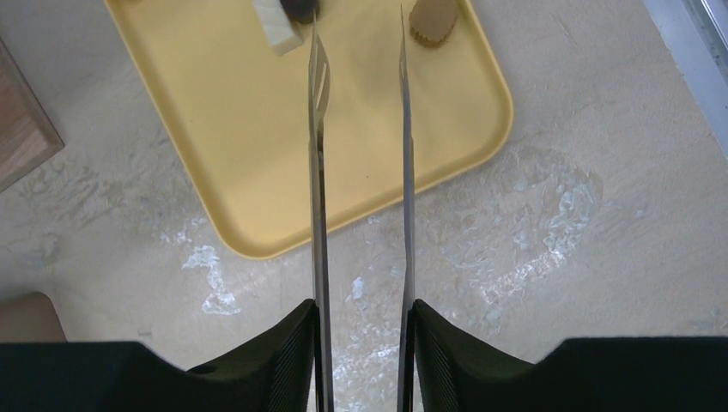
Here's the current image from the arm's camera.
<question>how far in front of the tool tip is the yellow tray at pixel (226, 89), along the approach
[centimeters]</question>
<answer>17.4cm</answer>
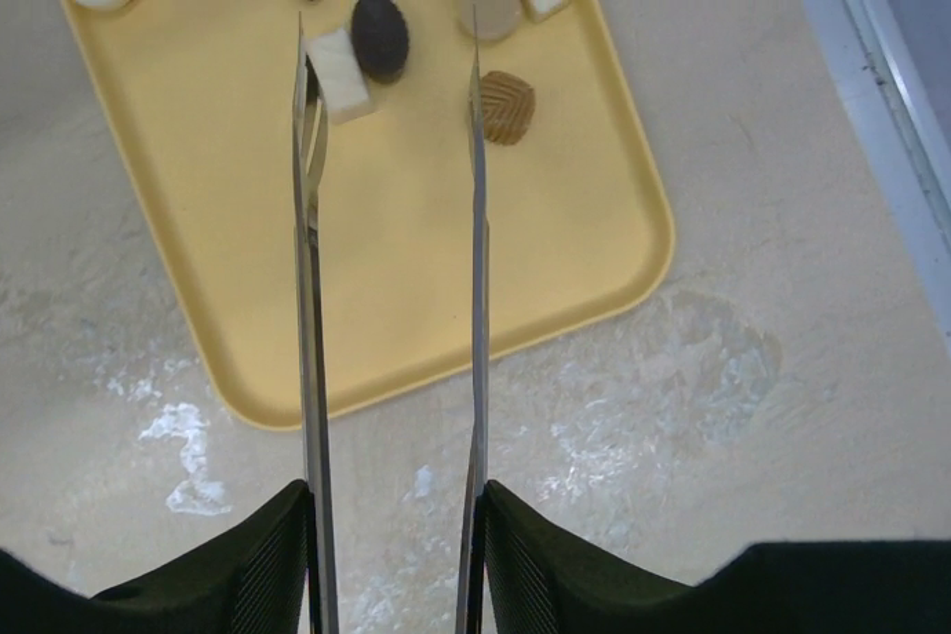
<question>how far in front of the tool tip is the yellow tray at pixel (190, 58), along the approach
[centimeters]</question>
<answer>20.9cm</answer>
